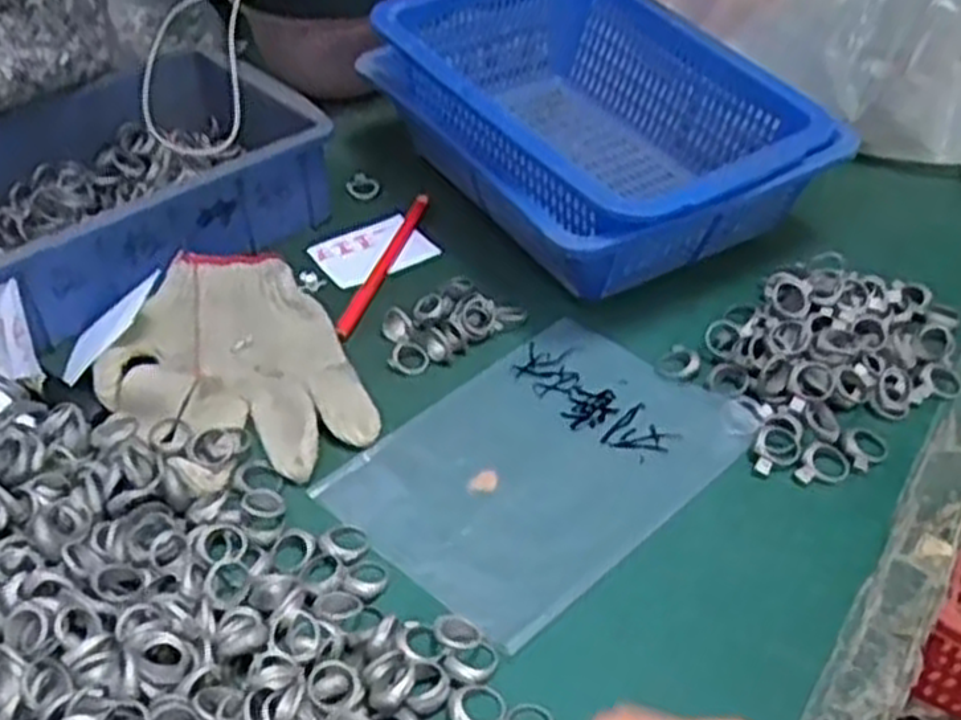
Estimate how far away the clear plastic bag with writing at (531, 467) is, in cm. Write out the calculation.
Opposite edges: (445, 608), (701, 386)
Real span ≈ 18.1 cm
Span in pixels = √((701 - 445)² + (608 - 386)²) = 339 px
Focal length ≈ 1000 px
Distance = focal length · real span / span in pixels = 1000 · 18.1 / 339 = 53.4 cm
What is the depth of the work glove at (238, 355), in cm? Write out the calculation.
Opposite edges: (94, 392), (369, 394)
Real span ≈ 15.8 cm
Span in pixels = √((369 - 94)² + (394 - 392)²) = 275 px
Distance = focal length · real span / span in pixels = 1000 · 15.8 / 275 = 57.5 cm
